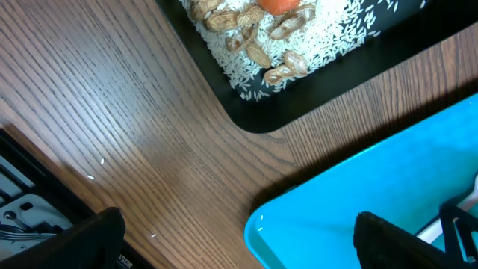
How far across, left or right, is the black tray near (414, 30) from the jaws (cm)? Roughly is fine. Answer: right 12 centimetres
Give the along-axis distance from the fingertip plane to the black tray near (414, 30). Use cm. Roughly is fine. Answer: approx. 12 centimetres
